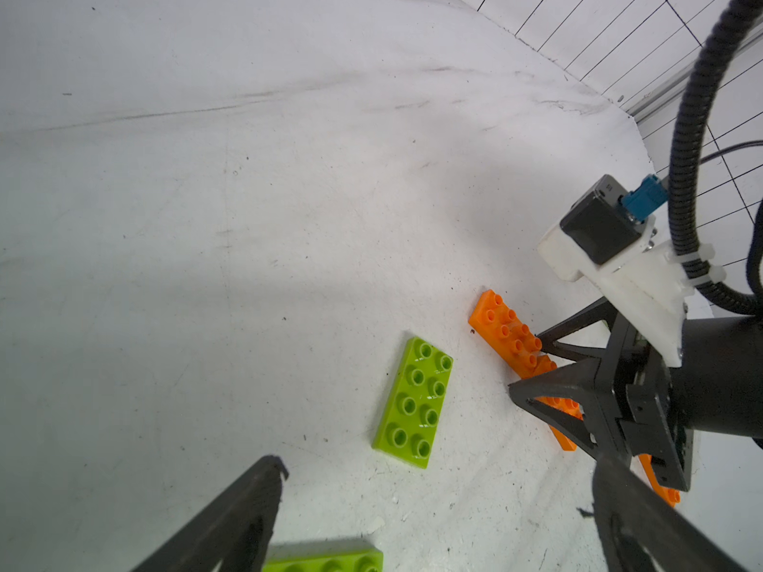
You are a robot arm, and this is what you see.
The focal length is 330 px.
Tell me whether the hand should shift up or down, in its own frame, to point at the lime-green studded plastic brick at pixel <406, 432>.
Shift down.
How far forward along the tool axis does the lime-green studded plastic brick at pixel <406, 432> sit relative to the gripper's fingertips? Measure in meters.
I'd say 0.060 m.
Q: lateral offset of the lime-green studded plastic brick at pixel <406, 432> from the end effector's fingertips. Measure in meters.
Approximately 0.009 m to the left.
